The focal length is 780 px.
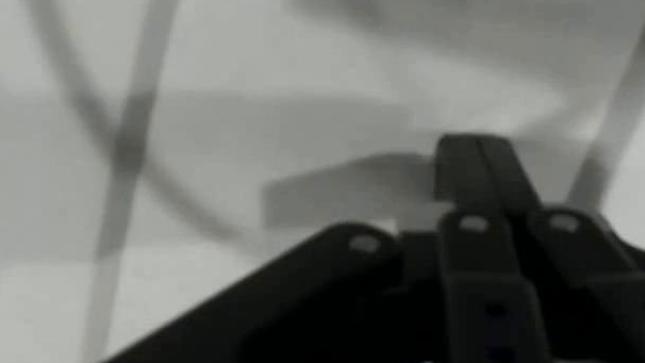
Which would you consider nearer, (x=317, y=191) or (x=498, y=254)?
(x=498, y=254)

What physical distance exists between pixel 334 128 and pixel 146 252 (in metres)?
0.057

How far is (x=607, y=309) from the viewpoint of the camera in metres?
0.101

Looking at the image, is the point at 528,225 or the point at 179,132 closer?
the point at 528,225

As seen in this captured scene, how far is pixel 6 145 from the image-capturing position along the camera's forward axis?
7.00 inches

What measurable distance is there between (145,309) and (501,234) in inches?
4.30

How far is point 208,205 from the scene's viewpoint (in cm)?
18.8

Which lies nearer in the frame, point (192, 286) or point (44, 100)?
point (44, 100)

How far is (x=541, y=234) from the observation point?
0.127 m

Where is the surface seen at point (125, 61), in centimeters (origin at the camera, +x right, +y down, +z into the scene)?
(-4.3, -2.6, 16.8)

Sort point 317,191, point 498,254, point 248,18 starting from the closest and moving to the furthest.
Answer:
point 498,254, point 248,18, point 317,191

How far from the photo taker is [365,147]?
0.180 meters

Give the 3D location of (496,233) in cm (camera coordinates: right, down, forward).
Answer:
(2.8, 0.8, 12.6)

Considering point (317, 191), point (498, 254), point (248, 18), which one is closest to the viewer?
point (498, 254)

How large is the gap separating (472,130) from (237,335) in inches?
3.71

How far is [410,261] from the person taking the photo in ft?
0.416

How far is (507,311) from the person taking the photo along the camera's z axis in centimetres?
9.8

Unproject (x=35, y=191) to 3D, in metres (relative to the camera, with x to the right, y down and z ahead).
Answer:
(-0.067, 0.002, 0.184)

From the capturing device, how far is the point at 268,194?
18.6cm

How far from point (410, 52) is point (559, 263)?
65 millimetres

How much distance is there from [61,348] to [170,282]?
0.036 m

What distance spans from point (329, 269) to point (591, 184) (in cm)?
9.5

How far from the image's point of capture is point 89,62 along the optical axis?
168 mm
